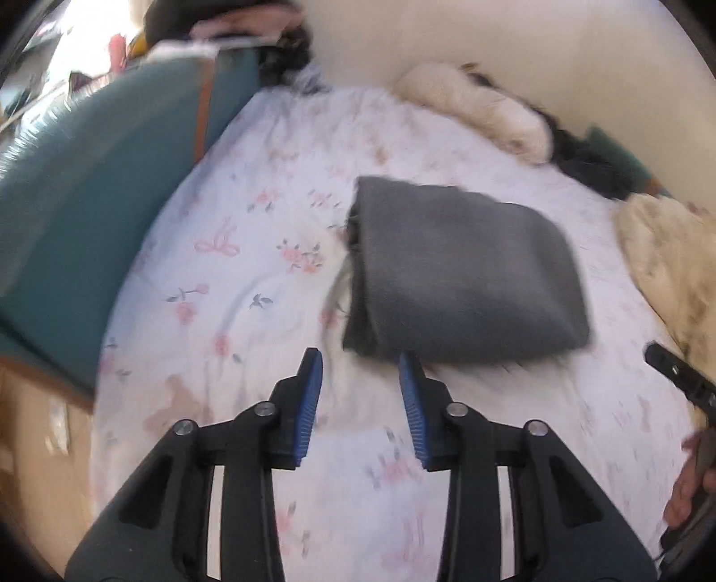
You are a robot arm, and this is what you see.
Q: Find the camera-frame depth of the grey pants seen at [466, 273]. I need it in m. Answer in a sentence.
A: The camera is separated from the grey pants seen at [466, 273] by 0.210 metres.
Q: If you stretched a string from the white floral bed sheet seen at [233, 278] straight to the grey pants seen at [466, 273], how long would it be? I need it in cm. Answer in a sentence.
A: A straight line from the white floral bed sheet seen at [233, 278] to the grey pants seen at [466, 273] would be 20.5 centimetres long.
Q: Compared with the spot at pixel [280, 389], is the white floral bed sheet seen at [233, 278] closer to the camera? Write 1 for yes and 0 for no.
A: 0
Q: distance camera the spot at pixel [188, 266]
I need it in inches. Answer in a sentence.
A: The range from the camera to the spot at pixel [188, 266] is 9.0 inches.
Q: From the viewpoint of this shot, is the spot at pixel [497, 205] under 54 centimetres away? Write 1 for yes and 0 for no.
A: 1
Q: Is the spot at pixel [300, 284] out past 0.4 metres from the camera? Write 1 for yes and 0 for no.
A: 0
